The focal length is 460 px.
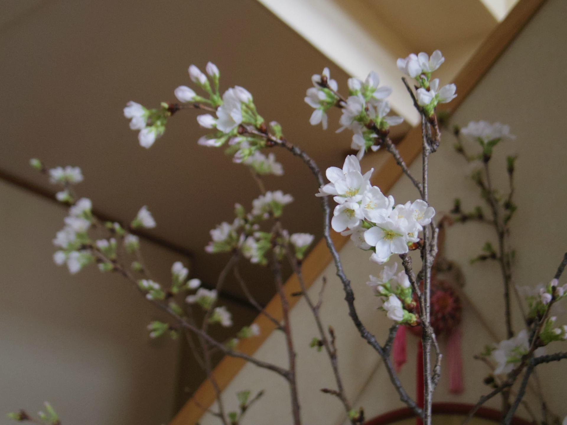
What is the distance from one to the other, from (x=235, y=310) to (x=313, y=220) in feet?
3.92

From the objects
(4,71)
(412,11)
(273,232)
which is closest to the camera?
(273,232)

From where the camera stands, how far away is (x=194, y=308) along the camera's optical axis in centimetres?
302

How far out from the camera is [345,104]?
64 cm

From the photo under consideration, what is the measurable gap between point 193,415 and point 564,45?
4.26 feet

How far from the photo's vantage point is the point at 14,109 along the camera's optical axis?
1510mm

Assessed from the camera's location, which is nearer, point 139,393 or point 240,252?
point 240,252

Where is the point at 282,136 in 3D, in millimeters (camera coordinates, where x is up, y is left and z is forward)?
(114, 1, 693)

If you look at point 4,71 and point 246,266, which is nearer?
point 4,71

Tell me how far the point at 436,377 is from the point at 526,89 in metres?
0.81

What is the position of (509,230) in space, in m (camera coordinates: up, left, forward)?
(-0.04, -0.50, 1.02)

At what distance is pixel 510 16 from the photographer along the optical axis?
112cm

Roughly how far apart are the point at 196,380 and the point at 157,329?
1799 mm

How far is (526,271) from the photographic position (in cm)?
96

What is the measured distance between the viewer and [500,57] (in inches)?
44.3

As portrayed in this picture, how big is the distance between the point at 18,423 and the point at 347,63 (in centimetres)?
176

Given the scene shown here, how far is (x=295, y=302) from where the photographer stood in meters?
1.26

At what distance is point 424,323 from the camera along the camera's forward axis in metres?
0.50

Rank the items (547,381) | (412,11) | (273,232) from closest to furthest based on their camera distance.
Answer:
(547,381) → (273,232) → (412,11)

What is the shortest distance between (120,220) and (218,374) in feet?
3.86

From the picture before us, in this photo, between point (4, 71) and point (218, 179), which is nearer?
point (4, 71)

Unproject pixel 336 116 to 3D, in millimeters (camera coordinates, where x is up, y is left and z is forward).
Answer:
(324, -177, 1562)

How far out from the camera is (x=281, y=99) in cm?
150
